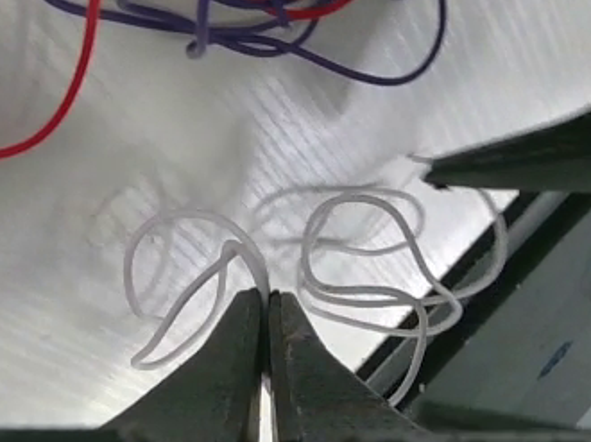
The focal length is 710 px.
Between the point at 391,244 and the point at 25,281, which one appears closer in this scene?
the point at 25,281

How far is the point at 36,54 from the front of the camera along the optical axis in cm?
13.2

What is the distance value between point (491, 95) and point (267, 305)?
11.5 centimetres

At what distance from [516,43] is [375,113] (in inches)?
2.11

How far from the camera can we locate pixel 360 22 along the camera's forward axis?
0.173 m

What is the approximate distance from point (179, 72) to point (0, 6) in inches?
1.55

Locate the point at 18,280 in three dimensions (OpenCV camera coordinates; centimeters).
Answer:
(-6.1, 1.3, 15.2)

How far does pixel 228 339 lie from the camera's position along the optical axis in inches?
4.39

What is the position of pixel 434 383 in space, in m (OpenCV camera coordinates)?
(0.053, 0.062, 0.269)

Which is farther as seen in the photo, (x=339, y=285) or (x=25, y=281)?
(x=339, y=285)

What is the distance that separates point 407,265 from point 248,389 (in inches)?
5.67

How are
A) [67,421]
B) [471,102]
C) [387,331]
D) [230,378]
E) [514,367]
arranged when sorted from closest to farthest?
[230,378] → [67,421] → [471,102] → [387,331] → [514,367]

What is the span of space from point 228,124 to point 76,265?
48 mm

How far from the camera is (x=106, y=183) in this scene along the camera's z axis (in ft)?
0.503

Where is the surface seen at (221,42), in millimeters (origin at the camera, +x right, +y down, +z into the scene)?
(-16, -39, 152)

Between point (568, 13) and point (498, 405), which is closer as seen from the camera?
point (568, 13)

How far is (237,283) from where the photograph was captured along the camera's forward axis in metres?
0.191

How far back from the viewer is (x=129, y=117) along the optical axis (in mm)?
149

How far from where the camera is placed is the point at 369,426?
0.256ft

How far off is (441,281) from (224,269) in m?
0.092

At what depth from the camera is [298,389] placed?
9.1 cm

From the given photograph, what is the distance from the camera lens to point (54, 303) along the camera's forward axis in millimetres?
160

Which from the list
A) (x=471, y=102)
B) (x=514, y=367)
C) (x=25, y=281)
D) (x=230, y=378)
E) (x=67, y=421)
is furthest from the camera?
(x=514, y=367)
